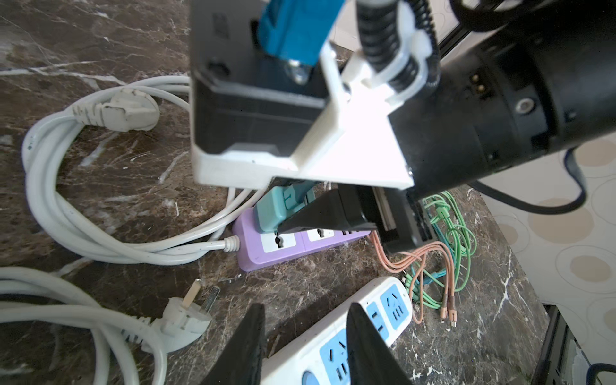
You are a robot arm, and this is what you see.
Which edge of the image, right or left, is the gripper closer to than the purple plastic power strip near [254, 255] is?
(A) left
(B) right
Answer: (B) right
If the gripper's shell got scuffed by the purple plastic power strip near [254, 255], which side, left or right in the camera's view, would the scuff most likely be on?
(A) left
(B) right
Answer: (A) left
